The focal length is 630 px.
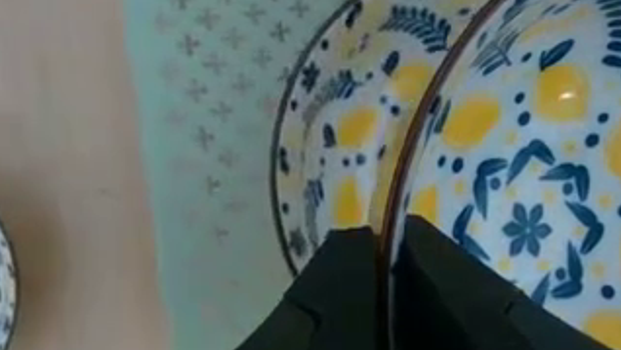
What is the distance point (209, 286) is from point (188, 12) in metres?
0.094

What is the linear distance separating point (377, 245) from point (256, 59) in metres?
0.139

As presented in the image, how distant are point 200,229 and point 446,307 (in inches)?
6.05

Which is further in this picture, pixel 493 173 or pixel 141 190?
pixel 141 190

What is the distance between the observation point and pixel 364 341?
6.7 cm

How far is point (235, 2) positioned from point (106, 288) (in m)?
0.194

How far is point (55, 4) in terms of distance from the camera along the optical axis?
1.118 ft

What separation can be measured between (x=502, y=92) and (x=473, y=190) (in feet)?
0.072

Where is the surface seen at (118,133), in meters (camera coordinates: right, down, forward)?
(-0.105, -0.023, 0.347)

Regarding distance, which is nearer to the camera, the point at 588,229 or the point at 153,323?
the point at 588,229

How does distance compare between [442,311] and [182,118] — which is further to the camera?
[182,118]

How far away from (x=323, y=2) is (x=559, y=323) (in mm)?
175

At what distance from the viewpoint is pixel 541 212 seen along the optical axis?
0.144m

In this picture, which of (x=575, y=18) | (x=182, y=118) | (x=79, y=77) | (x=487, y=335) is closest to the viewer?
(x=487, y=335)

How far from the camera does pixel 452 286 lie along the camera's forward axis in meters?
0.079

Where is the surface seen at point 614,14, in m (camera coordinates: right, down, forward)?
(0.063, -0.033, 0.129)

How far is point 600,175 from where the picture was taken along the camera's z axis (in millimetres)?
147

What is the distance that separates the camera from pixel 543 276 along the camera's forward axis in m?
0.144

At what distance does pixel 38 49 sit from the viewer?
1.111ft

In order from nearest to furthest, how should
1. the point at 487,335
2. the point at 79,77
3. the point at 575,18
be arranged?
the point at 487,335, the point at 575,18, the point at 79,77

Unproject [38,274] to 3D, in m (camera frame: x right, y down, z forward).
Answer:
(-0.144, 0.052, 0.339)

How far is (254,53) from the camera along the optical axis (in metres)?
0.220

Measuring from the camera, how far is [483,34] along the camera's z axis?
106 mm
